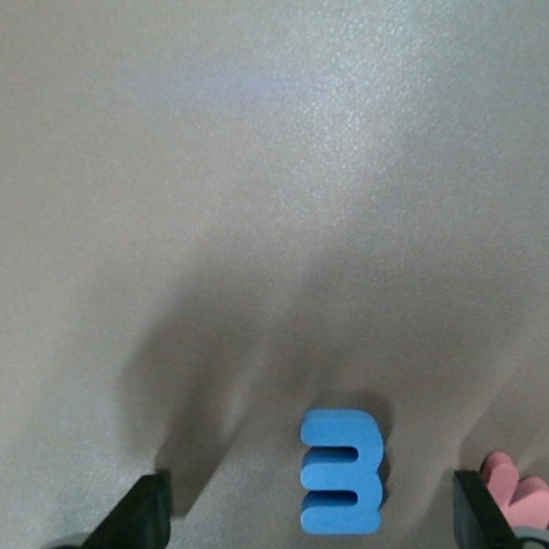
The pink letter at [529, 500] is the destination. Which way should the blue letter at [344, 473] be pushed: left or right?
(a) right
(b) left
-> (a) right
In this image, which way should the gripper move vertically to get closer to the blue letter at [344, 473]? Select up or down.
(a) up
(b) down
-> (a) up
